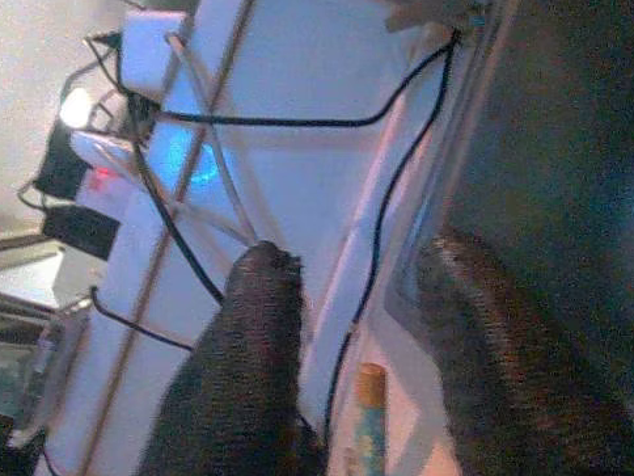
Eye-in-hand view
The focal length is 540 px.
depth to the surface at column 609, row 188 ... 42 centimetres
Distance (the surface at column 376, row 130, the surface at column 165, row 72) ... 20 centimetres
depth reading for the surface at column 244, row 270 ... 9 centimetres
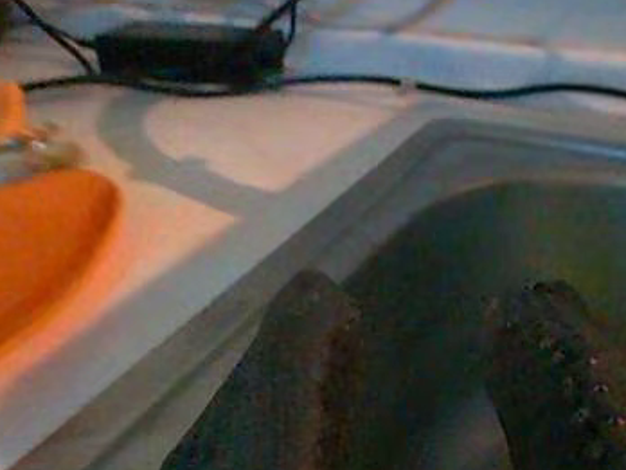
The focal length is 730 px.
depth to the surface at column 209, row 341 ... 26 centimetres
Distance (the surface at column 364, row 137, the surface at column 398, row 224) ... 11 centimetres
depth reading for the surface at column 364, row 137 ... 44 centimetres
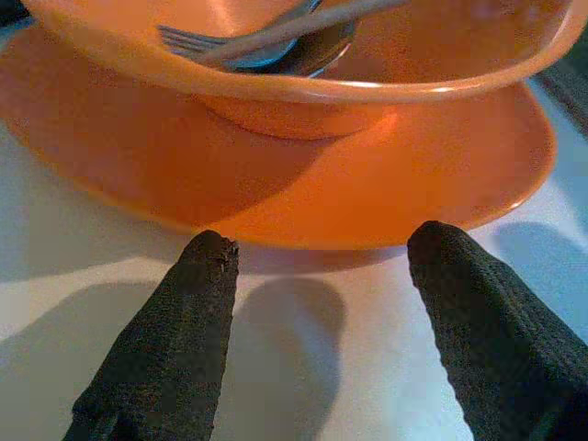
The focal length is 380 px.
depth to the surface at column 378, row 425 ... 10 centimetres
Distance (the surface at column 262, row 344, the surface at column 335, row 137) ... 9 centimetres
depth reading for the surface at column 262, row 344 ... 11 centimetres
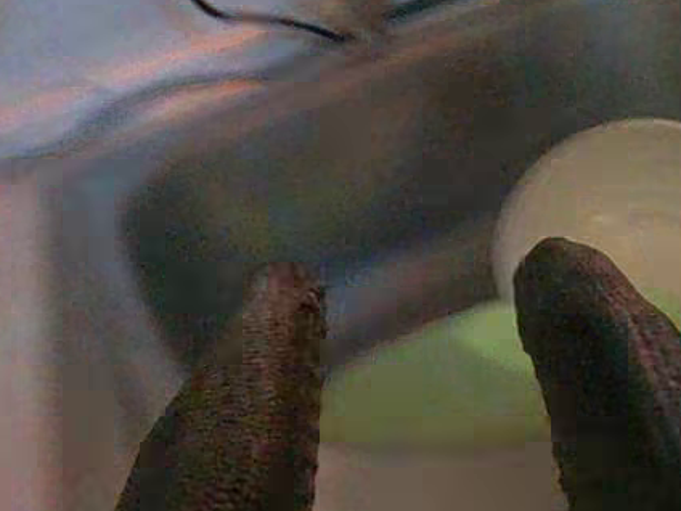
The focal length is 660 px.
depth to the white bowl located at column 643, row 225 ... 42 centimetres
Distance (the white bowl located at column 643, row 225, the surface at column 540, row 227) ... 7 centimetres
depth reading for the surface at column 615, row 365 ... 7 centimetres
